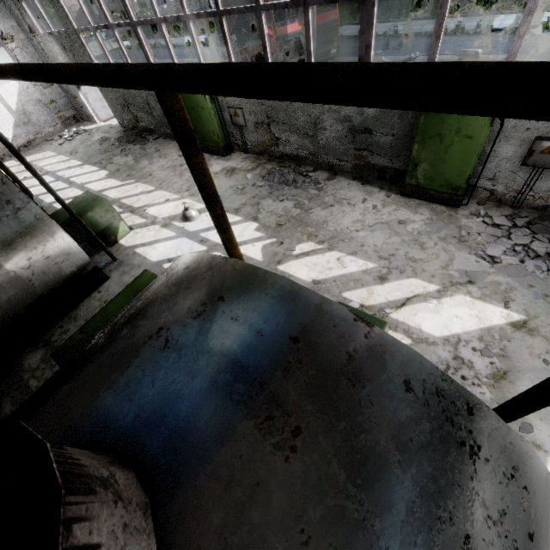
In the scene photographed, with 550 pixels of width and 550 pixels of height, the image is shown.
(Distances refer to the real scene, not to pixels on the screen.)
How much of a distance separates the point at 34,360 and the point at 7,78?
18.9 ft

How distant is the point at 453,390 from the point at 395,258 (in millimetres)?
5281

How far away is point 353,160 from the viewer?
26.0ft

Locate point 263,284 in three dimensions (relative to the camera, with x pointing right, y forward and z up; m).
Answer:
(-0.06, 1.46, -0.05)

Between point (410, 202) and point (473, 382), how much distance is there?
4529mm

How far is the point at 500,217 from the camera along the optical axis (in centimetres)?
625

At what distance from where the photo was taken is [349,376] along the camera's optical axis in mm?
1163

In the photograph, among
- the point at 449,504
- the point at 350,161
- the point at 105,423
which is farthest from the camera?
the point at 350,161

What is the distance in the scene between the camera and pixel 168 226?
8227mm

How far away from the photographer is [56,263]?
589 cm

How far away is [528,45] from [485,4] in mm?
7930

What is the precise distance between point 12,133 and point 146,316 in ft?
63.1

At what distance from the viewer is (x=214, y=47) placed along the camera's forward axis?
22578mm

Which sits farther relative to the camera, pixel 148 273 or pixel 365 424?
pixel 148 273

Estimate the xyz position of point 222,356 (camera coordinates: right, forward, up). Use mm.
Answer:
(-237, 1235, -365)

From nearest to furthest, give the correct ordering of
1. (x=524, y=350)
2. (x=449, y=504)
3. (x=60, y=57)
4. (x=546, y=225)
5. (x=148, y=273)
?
(x=449, y=504), (x=148, y=273), (x=524, y=350), (x=546, y=225), (x=60, y=57)

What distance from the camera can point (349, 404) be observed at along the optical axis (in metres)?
1.11

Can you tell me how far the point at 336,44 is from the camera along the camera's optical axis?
1250 cm

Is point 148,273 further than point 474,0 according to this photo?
No

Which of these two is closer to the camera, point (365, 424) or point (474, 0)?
point (365, 424)

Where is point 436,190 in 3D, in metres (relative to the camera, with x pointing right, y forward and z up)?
(3.92, 6.70, 2.06)

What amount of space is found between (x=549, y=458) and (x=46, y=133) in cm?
2227

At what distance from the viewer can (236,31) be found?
58.0ft
